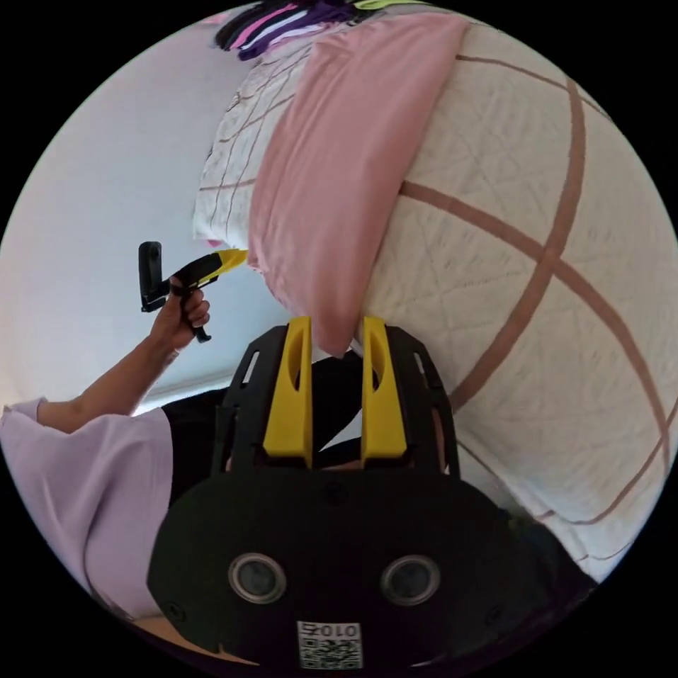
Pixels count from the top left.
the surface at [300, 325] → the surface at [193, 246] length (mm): 788
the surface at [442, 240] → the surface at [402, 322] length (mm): 64
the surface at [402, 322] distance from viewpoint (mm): 142
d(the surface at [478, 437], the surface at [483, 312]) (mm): 94
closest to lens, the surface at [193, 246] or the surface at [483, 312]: surface at [483, 312]
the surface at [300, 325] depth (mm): 107
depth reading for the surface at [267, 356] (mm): 90
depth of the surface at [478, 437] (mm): 117
